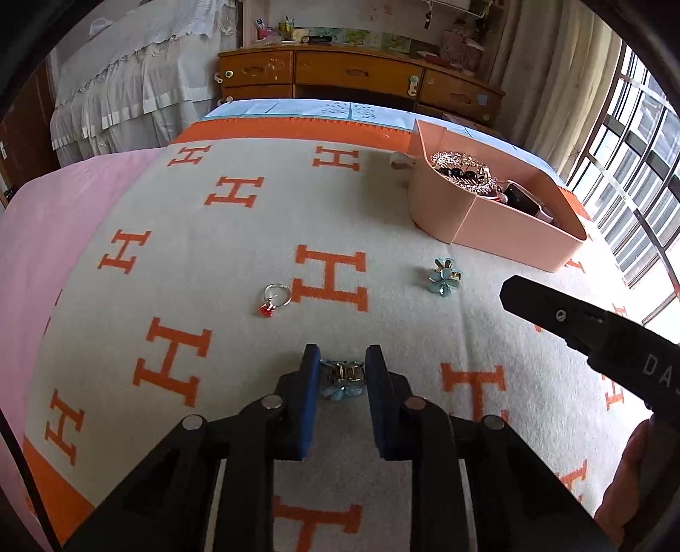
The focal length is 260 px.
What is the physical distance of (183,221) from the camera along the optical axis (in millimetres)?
178

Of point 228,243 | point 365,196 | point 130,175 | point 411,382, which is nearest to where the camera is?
point 411,382

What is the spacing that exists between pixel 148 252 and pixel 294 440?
0.177 metres

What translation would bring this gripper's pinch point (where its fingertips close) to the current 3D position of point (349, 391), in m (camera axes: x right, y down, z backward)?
(0.006, 0.015, 0.011)

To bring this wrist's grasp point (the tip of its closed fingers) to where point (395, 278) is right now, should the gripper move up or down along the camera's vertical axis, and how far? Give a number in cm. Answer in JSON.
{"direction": "up", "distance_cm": 4.1}

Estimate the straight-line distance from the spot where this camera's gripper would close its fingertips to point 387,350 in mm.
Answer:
27

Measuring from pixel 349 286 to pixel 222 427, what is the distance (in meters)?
0.109

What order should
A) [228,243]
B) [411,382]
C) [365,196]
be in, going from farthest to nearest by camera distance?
1. [365,196]
2. [228,243]
3. [411,382]

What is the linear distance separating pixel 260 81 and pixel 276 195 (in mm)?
1008

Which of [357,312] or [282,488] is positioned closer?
[282,488]

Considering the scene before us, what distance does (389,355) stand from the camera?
0.440 ft

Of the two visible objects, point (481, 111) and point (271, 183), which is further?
point (481, 111)

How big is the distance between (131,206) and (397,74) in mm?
991

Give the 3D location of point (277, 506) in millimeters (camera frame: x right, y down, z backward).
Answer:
(-28, 101, -87)

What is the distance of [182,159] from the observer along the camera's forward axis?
0.235 metres

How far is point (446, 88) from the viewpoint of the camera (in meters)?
0.719

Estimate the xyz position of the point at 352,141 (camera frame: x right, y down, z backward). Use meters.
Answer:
(0.017, -0.171, -0.269)

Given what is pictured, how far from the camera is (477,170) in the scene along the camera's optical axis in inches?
8.54

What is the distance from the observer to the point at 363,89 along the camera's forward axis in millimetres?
798

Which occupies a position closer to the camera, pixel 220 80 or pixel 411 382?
pixel 411 382

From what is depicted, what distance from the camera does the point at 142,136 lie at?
0.856 meters

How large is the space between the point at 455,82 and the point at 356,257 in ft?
3.345

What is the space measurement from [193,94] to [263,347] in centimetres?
123.8

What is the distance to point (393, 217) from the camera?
0.196 meters

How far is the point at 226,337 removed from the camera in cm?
13.1

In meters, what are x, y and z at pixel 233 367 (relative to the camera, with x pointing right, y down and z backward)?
(-0.054, 0.041, -0.123)

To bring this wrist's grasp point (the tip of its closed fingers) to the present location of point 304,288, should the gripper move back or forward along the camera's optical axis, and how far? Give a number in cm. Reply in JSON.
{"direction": "forward", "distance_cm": 2.3}
